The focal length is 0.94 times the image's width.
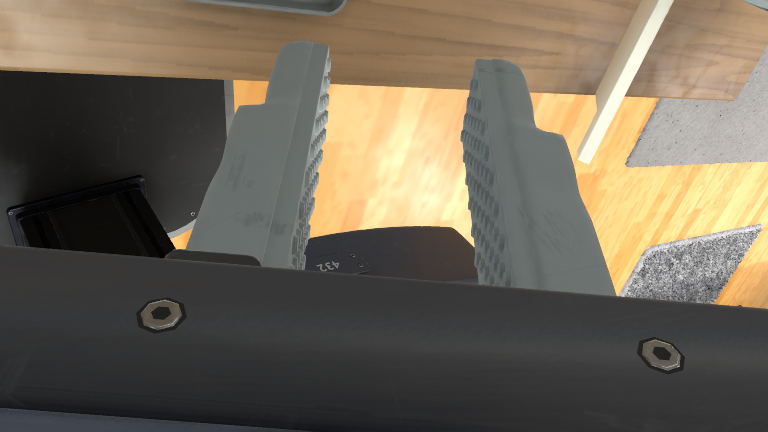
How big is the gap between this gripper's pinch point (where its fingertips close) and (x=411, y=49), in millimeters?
328

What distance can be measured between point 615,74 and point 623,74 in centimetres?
1.4

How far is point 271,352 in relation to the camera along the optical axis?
0.069 metres

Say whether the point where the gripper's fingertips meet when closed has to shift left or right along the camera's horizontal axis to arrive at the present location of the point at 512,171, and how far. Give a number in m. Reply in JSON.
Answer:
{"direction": "right", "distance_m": 0.018}

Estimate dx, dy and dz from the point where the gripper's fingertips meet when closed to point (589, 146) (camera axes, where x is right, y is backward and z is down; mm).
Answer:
(77, -120, 1)

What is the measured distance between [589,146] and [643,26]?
48 mm

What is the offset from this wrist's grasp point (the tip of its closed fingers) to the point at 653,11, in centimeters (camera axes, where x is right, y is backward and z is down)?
(9.3, -9.8, -4.5)

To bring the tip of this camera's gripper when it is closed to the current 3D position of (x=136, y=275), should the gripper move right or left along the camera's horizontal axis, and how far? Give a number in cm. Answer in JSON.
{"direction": "left", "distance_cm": 2.9}

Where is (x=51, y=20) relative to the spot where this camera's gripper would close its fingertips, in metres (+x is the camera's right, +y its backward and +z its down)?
(-0.160, -0.181, -0.065)

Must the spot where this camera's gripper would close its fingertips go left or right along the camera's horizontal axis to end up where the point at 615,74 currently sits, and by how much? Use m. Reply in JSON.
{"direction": "right", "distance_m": 0.087}

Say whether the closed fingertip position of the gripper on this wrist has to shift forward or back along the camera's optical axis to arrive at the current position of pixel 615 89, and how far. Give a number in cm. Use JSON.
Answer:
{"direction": "forward", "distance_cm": 11.0}

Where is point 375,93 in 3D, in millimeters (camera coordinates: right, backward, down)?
(-18, -1553, -263)

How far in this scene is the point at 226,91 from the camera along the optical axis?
1.043 meters

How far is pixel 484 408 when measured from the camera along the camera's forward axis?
0.218 feet

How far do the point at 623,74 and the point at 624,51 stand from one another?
0.022 m

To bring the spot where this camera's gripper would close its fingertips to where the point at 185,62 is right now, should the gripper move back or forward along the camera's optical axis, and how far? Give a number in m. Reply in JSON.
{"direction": "forward", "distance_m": 0.232}

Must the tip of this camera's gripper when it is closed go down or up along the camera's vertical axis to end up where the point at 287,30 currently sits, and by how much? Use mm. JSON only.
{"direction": "up", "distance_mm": 79}

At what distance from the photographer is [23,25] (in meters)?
0.337

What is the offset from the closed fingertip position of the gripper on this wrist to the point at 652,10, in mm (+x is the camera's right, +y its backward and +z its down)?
(93, -98, -46)

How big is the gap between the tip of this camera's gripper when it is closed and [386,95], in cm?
143.2
